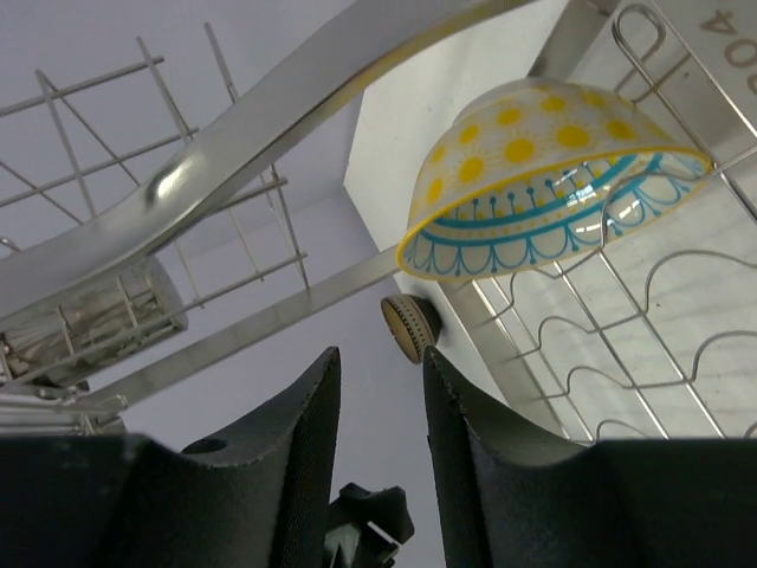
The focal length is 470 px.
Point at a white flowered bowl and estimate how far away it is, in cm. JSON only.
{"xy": [535, 198], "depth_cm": 24.0}
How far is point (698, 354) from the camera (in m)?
0.274
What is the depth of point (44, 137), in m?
0.381
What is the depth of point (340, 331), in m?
0.831
